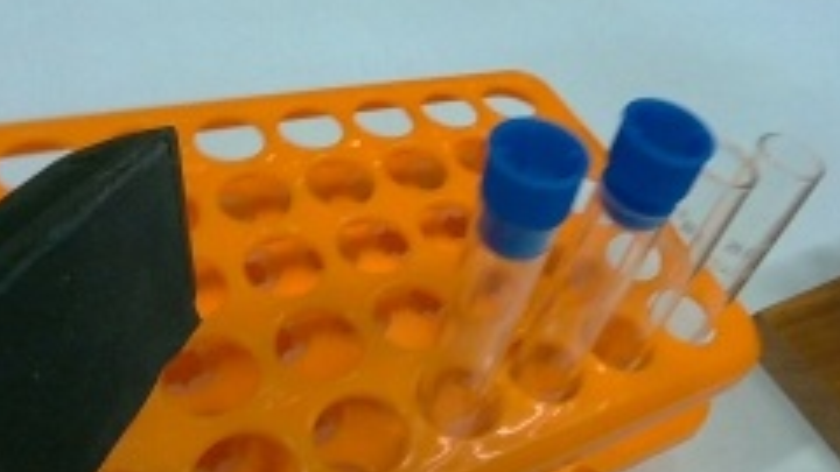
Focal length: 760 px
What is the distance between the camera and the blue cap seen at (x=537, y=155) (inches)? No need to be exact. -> 5 inches
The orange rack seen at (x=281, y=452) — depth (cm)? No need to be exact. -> 14 centimetres
